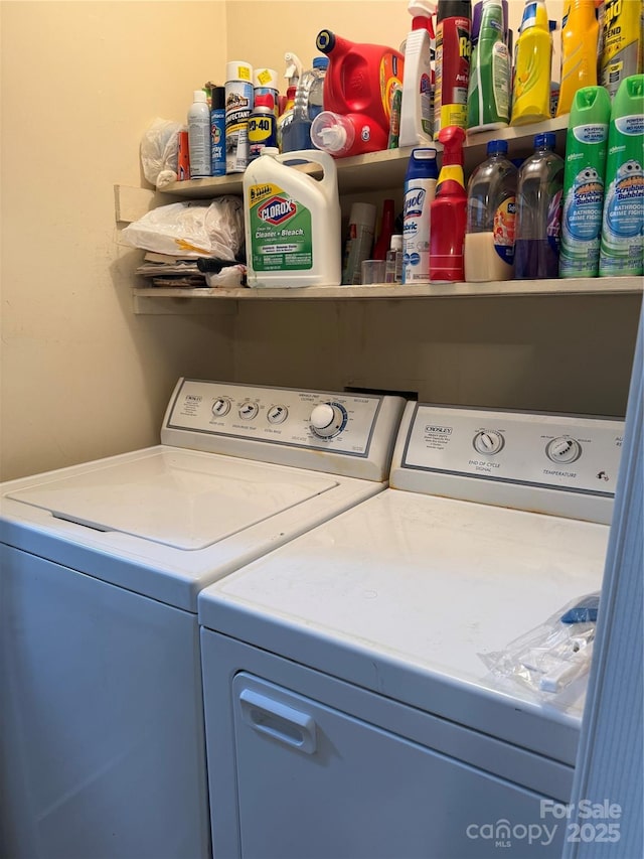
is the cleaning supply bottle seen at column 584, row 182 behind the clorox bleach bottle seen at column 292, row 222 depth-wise no
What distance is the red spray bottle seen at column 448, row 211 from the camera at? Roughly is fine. 1.3 metres
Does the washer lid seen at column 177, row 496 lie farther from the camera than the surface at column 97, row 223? no
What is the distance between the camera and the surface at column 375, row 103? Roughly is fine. 1.4 metres
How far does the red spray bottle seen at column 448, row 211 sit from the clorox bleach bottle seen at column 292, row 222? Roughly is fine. 0.3 metres
